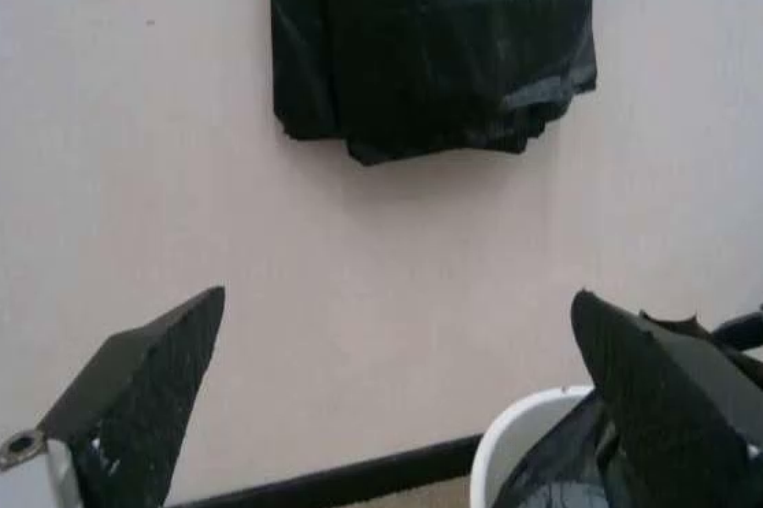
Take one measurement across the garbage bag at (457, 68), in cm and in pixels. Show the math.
Actual span: about 35.9 cm
Endpoints: (273, 68), (596, 68)
Apparent span = 596 - 273 = 323 px
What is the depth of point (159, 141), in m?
0.453
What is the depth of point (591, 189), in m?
0.620
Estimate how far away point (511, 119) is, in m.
0.499
